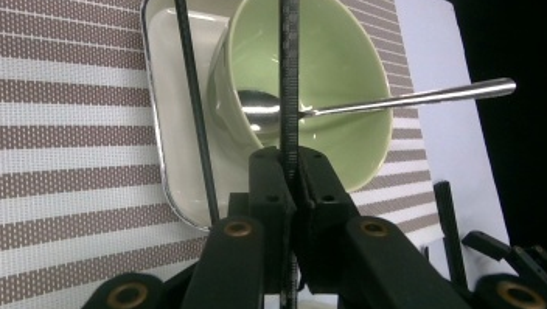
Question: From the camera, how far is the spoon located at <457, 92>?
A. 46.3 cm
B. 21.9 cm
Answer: B. 21.9 cm

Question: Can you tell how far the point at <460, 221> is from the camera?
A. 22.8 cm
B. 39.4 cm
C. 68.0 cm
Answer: B. 39.4 cm

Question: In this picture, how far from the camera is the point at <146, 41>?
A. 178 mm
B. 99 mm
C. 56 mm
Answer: A. 178 mm

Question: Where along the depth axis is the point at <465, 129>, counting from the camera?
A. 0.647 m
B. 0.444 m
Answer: B. 0.444 m

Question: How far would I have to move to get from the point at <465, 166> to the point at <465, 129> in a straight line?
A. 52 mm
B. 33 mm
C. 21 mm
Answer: A. 52 mm

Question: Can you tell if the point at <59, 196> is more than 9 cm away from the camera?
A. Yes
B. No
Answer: A. Yes

